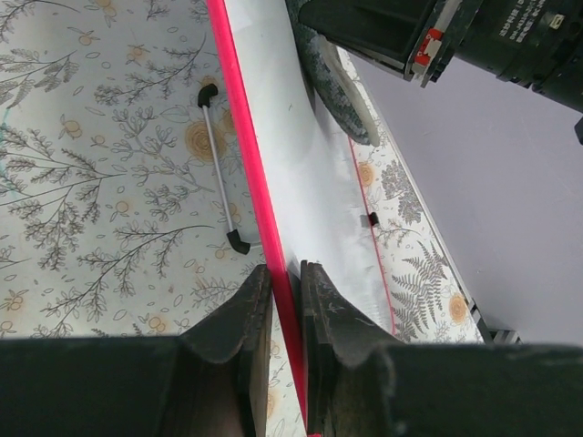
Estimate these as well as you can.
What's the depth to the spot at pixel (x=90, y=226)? 29.2cm
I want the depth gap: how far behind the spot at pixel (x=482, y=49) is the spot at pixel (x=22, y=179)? 4.2cm
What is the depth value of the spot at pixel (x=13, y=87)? 27.8cm
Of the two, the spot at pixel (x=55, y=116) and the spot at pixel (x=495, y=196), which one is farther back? the spot at pixel (x=495, y=196)
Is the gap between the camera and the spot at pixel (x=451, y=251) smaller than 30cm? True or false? false
